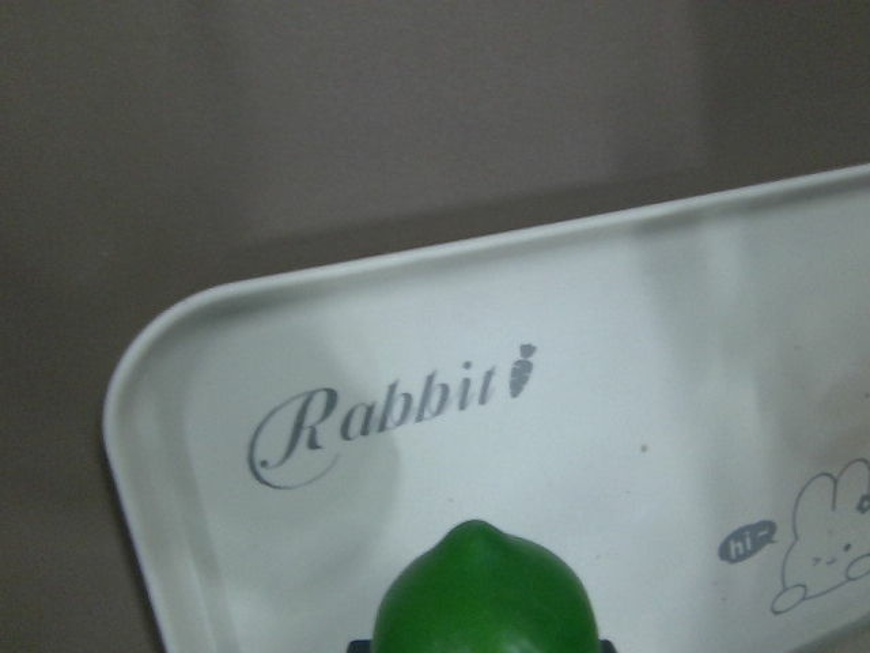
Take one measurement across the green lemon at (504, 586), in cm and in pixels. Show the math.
True span: about 4.1 cm
Opposite edges: (392, 586), (582, 586)
Span in the image = 582 - 392 = 190 px
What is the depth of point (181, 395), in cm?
16.1
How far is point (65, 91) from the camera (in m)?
0.139
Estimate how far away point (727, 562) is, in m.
0.247
